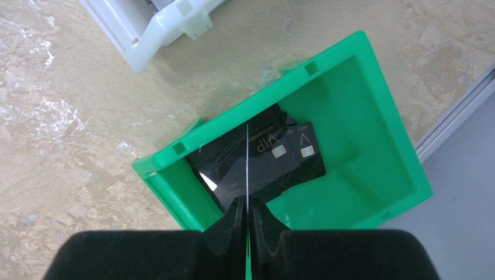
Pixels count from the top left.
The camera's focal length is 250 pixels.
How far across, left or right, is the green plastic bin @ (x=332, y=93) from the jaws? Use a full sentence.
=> Lining my fingers up with the green plastic bin takes a sideways move of 6.9 cm right.
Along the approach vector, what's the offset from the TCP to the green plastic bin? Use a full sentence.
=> Counting only the direction the gripper points, the green plastic bin is ahead of the jaw tips by 9.2 cm.
